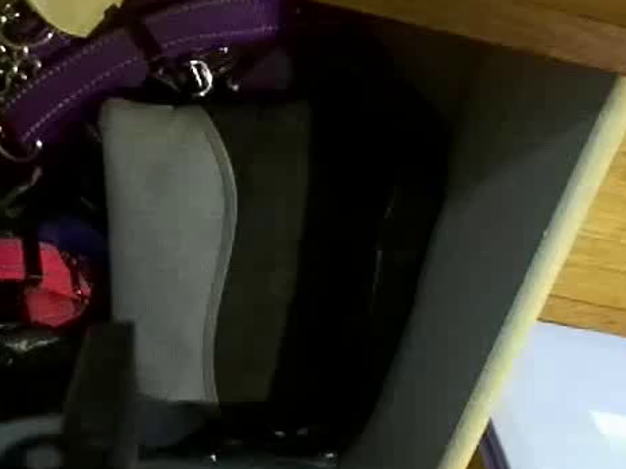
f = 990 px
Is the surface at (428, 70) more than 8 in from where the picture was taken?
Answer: yes
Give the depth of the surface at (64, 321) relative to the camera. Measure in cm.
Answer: approx. 51.6 cm
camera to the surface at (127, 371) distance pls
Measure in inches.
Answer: approx. 5.5 in
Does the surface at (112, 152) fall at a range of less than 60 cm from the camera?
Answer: yes
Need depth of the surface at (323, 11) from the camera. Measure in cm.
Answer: approx. 50.0 cm
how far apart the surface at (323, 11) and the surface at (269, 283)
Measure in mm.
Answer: approx. 140 mm
